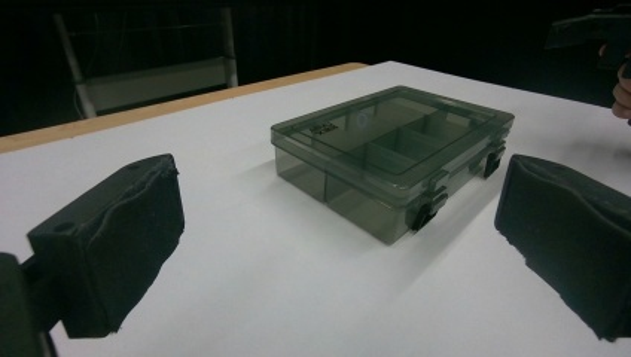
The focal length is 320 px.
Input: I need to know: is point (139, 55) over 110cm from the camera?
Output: yes
